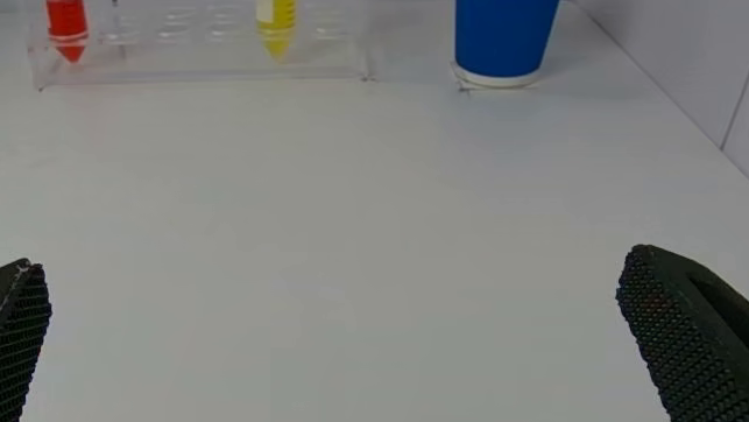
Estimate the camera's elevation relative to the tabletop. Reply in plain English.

The camera is 0.212 metres above the tabletop.

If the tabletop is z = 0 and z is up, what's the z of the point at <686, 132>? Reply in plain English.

Measured up from the tabletop, the point at <686, 132> is at 0.000 metres.

